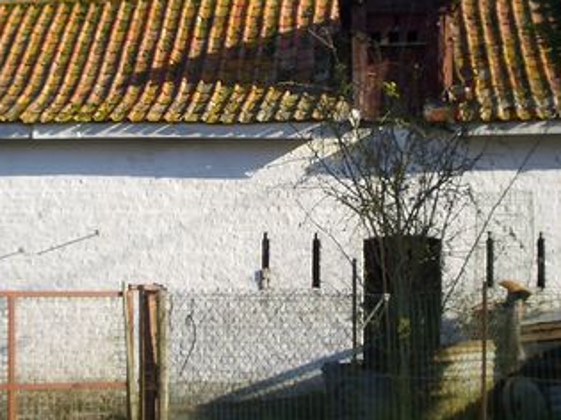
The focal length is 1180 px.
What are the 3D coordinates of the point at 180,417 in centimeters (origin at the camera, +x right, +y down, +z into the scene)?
(-96, 198, 1134)

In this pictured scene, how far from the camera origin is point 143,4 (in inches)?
676

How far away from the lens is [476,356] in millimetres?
11817

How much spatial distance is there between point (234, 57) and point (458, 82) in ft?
9.77

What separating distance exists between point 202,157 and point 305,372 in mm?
2946

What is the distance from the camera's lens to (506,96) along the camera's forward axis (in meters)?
14.5

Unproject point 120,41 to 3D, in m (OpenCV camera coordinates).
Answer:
(-2.23, -2.35, 16.28)

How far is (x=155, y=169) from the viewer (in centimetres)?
1471

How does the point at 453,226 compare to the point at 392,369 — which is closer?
the point at 392,369

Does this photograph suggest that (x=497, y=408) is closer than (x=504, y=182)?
Yes

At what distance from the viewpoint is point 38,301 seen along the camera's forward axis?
14.6 metres

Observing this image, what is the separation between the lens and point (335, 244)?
14509 millimetres

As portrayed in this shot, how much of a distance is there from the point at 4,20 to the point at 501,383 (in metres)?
9.37

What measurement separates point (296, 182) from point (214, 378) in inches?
108

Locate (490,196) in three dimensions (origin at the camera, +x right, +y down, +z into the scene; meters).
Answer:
(2.53, -0.17, 14.39)

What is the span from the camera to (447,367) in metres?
11.5

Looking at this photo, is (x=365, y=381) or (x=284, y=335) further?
(x=284, y=335)

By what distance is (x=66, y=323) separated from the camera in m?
14.5

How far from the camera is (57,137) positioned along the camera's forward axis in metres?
14.5

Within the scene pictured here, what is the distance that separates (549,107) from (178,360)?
537cm

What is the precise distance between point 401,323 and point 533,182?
12.8 ft
